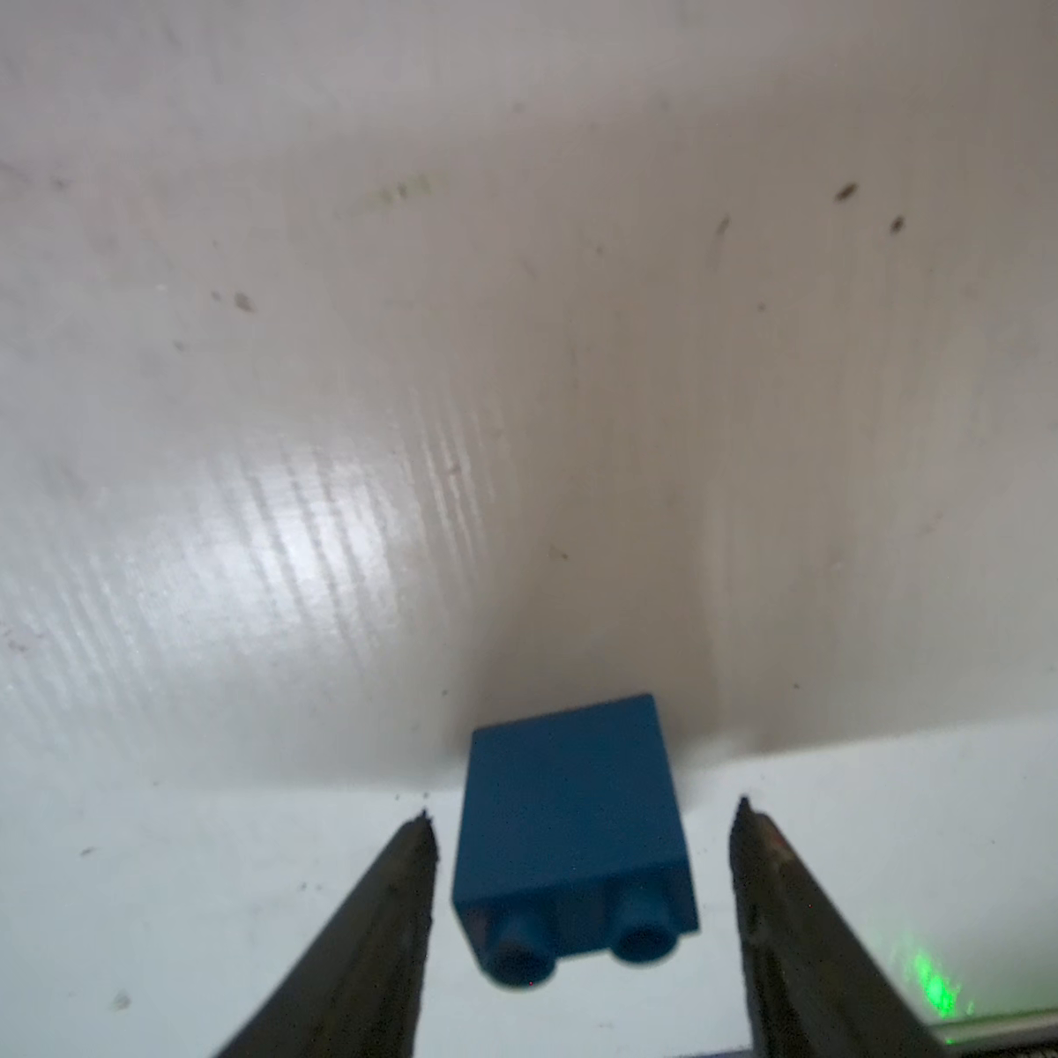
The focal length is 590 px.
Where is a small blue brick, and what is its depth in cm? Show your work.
Position in the image: (571, 843)
Endpoints: (455, 867), (680, 821)
Size in pixels = √((680 − 455)² + (867 − 821)²) = 230 px
Physical size ≈ 3.1 cm
Distance = focal length × physical size ÷ size in pixels = 590 × 3.1 ÷ 230 = 8.0 cm
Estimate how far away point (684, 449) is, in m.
0.087
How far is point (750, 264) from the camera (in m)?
0.078
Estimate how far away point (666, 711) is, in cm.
10.6
